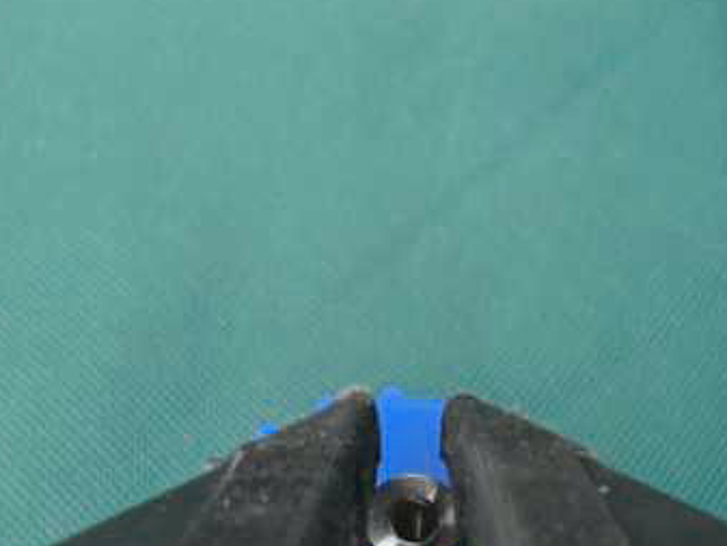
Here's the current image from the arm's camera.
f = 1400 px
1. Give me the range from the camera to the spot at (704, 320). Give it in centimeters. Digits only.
25.2
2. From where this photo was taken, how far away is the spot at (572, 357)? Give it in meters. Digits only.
0.246
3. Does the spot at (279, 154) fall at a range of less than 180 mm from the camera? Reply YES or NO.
NO
